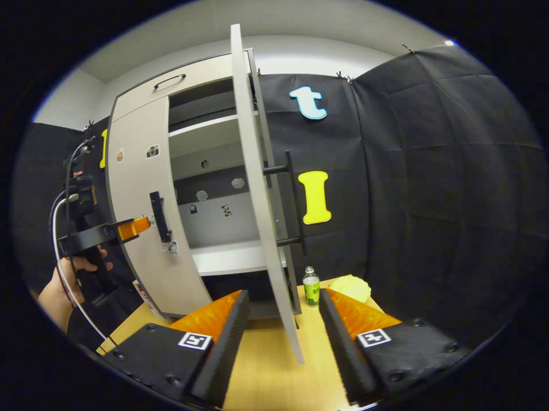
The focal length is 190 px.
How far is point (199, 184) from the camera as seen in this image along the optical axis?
74.6 centimetres

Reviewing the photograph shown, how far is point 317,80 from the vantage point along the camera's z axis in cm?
85.9

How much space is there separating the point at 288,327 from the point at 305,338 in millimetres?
405

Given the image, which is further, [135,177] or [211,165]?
[211,165]

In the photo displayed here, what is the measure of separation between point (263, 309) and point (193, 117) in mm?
921

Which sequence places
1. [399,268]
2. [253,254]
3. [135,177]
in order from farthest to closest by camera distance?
1. [399,268]
2. [253,254]
3. [135,177]

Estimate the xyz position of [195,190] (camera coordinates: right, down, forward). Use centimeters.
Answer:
(-34.8, -7.7, 75.0)

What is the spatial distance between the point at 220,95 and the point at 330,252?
39.35 inches

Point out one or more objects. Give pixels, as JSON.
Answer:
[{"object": "pale wooden desk", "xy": [280, 377]}]

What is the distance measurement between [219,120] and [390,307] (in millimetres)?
1394

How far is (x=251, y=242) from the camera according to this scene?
718 millimetres

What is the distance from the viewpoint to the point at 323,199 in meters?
0.90

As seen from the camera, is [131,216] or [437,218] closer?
[131,216]

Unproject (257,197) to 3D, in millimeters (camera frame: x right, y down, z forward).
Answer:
(-16, -9, 177)

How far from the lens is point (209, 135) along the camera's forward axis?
55.6cm

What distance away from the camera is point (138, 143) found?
385 millimetres

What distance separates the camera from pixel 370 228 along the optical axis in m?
0.98

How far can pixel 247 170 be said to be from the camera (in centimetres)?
17.3
